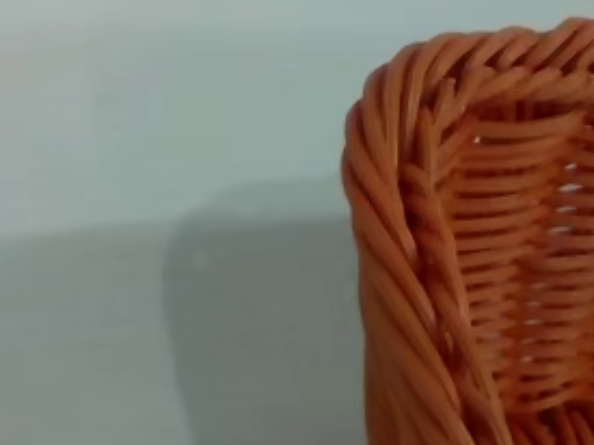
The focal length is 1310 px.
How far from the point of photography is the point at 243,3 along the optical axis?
0.386m

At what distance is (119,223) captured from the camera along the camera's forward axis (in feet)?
1.087

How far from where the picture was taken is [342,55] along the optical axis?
15.10 inches

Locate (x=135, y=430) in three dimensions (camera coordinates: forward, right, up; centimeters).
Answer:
(29.9, -3.7, -4.8)

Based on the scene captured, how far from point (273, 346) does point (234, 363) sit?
0.45 inches

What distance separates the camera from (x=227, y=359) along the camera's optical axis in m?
0.317

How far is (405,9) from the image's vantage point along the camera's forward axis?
400 millimetres

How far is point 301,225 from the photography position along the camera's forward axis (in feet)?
1.129

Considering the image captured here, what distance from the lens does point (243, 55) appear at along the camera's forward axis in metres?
0.375

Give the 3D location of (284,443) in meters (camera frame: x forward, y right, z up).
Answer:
(0.307, -0.003, -0.052)

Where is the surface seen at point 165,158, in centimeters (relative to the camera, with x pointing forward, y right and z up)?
(34.7, -3.5, 1.7)

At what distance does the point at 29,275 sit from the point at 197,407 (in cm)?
5.2

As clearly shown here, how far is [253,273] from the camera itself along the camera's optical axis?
0.333 metres

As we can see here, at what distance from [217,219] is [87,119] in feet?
0.142

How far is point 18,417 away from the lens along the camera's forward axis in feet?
0.958
